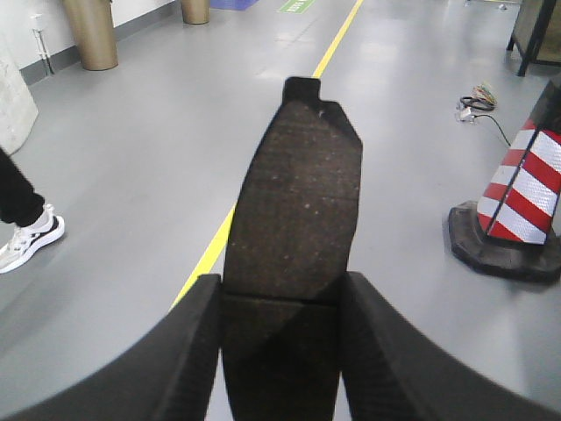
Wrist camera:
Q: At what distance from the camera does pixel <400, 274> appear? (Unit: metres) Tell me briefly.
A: Somewhere near 1.50 meters.
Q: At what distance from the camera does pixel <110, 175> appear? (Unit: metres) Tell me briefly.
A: Somewhere near 1.95 meters.
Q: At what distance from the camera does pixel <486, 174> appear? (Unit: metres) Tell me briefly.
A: Somewhere near 2.04 meters.
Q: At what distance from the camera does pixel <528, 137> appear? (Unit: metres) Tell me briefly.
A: Somewhere near 1.36 meters.
